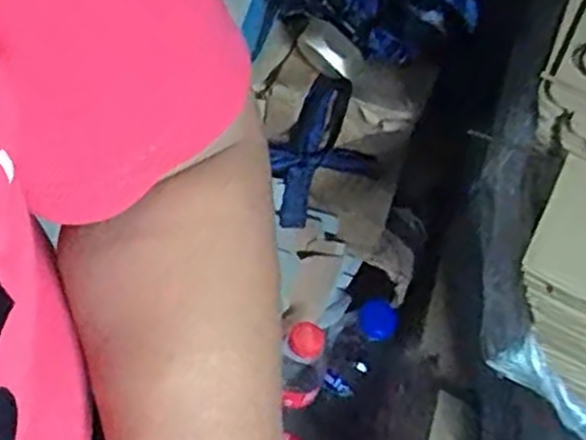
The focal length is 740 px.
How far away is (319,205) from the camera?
641 mm

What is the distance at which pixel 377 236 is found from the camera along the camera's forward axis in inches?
25.81

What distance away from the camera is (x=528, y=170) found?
0.451m

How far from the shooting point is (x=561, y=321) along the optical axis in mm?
394

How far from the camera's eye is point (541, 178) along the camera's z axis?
0.443m

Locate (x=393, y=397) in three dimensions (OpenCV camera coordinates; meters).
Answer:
(0.087, 0.162, 0.710)

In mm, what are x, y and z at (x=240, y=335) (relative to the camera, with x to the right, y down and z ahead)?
(-19, 40, 254)

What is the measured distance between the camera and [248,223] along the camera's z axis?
26.7 centimetres

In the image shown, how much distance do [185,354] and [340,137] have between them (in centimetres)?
34.8

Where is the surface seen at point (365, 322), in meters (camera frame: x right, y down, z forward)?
(0.057, 0.088, 0.661)

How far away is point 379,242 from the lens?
66.5 cm

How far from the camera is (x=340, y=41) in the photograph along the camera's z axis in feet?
1.857

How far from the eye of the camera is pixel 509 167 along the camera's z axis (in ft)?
1.506
